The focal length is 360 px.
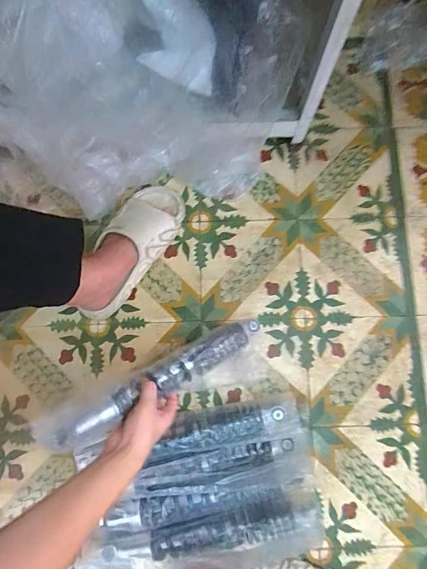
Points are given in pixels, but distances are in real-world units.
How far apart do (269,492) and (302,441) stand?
100mm

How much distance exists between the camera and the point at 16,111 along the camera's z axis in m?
0.60

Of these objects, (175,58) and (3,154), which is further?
(3,154)

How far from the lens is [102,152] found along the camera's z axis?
614 mm

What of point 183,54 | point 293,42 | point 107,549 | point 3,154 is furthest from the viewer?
point 3,154

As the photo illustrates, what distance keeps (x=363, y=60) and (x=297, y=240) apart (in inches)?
16.66

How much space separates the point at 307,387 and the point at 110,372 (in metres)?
0.37

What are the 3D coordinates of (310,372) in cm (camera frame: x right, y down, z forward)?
(18.6, 16.5, 68.2)

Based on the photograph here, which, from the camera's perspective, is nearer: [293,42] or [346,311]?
[293,42]

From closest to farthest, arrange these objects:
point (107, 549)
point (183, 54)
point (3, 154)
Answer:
point (183, 54) → point (107, 549) → point (3, 154)

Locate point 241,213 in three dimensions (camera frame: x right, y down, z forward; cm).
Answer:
(5.9, -14.9, 72.6)

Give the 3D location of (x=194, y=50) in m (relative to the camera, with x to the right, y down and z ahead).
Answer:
(-0.028, -0.362, 0.532)

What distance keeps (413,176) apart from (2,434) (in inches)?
37.22

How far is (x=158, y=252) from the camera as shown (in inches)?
27.66

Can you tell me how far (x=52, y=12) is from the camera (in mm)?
499

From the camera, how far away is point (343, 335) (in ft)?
2.25

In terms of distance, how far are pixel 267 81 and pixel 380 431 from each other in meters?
0.64

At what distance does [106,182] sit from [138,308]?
0.25m

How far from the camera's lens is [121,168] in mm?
648

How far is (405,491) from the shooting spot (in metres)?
0.65

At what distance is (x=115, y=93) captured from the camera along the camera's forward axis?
585 mm

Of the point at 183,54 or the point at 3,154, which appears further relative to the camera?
the point at 3,154

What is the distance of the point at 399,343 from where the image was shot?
26.75 inches
